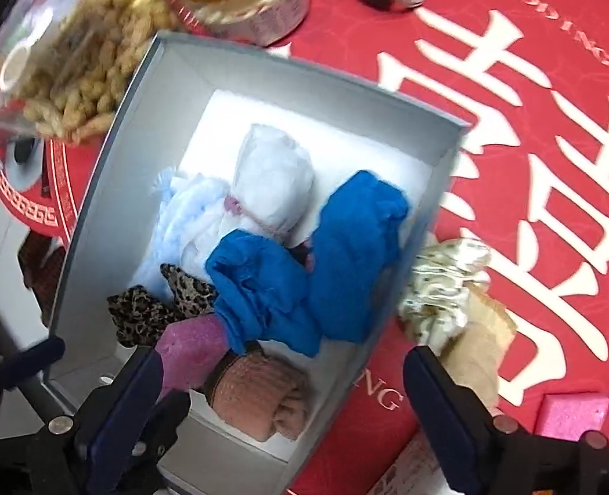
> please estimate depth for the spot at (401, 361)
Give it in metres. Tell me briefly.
Depth: 0.259 metres.
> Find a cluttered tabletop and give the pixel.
(334, 484)
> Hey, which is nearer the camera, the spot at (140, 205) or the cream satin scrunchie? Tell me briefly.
The cream satin scrunchie, it seems.
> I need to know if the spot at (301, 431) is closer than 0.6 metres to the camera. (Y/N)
Y
